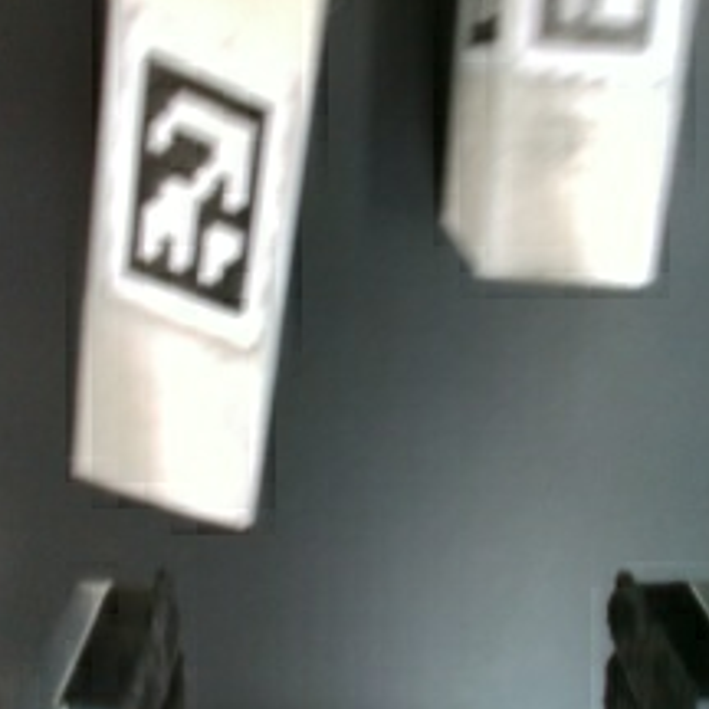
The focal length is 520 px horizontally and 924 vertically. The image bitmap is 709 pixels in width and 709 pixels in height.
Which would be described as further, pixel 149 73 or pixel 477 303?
pixel 477 303

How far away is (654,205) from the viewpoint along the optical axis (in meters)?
0.086

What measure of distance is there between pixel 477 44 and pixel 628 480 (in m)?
0.077

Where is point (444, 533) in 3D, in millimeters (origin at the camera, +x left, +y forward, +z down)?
(-23, 130, 25)

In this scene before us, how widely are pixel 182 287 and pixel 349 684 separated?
3.16 inches

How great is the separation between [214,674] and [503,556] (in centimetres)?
7.6

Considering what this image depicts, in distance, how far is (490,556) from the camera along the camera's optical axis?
132 millimetres

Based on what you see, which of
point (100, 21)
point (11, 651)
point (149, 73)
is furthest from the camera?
point (11, 651)

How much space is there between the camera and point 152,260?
0.083 meters

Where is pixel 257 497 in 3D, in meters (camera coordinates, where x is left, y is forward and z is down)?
(0.023, 0.125, 0.019)

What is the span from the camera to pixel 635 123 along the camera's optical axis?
8.4 cm

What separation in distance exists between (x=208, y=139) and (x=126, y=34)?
0.014m

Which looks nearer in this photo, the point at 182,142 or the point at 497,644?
the point at 182,142

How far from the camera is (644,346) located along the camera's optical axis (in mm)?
124

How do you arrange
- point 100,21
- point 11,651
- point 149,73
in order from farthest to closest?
1. point 11,651
2. point 100,21
3. point 149,73

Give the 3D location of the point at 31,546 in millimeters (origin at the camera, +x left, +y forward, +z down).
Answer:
(77, 125, 26)

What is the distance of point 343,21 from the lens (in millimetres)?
107

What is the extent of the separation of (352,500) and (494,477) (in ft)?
0.115

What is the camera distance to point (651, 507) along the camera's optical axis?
13.2 cm

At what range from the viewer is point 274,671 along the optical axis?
0.441 feet

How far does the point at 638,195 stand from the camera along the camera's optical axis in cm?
8.6

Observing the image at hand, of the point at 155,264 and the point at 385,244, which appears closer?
the point at 155,264
